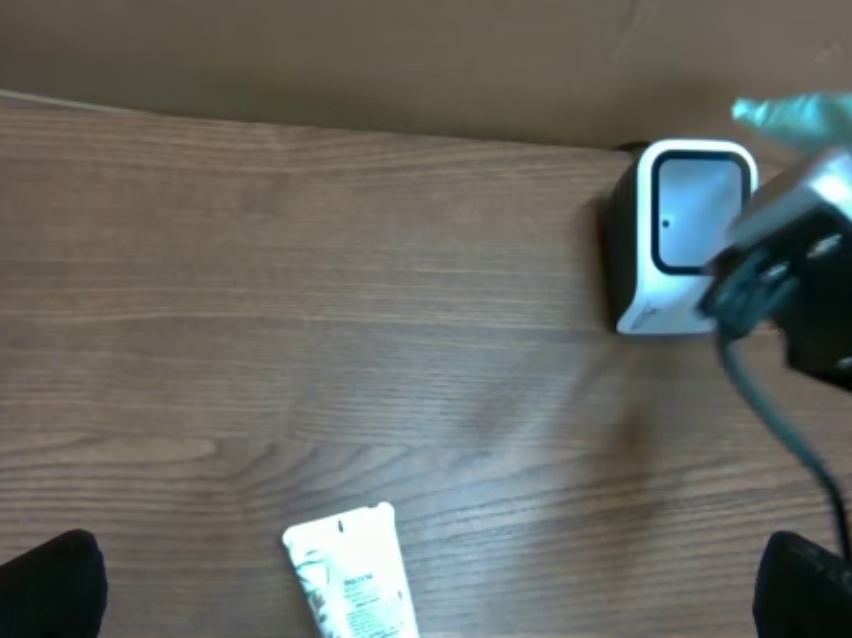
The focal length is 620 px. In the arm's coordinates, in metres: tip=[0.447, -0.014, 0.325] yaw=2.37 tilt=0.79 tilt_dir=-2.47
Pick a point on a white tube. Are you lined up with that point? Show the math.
White tube: pixel (343, 546)
Going straight down, the gripper lands at: (356, 559)
Offset right in the picture ≈ -0.008 m
Offset up in the picture ≈ 0.007 m
Picture right, in the arm's axes = (cos(yaw), sin(yaw)) = (cos(2.37), sin(2.37)) = (-0.717, 0.697)
Picture up, in the arm's axes = (-sin(yaw), cos(yaw)) = (-0.697, -0.717)
Move = offset right × picture right + offset up × picture up = -0.008 × (-0.717, 0.697) + 0.007 × (-0.697, -0.717) = (0.001, -0.011) m
Target = tip + move = (0.447, -0.014) + (0.001, -0.011) = (0.448, -0.025) m
Length of the move = √(0.001² + (-0.011)²) = 0.011 m
Lined up (within 0.02 m)? 0.011 < 0.02, so yes
